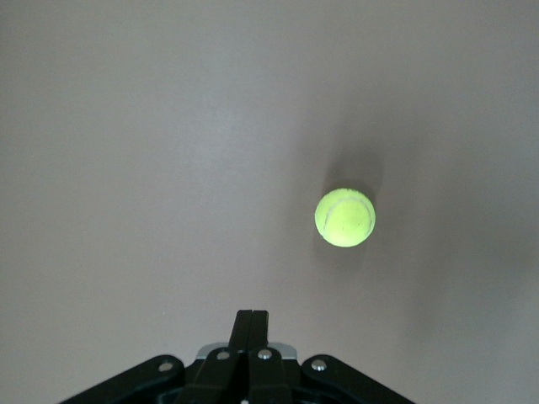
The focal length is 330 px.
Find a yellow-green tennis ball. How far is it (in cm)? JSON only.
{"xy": [345, 216], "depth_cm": 33.7}
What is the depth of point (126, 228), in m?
0.406
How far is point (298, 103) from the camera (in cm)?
36.9
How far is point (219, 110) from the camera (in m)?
0.373
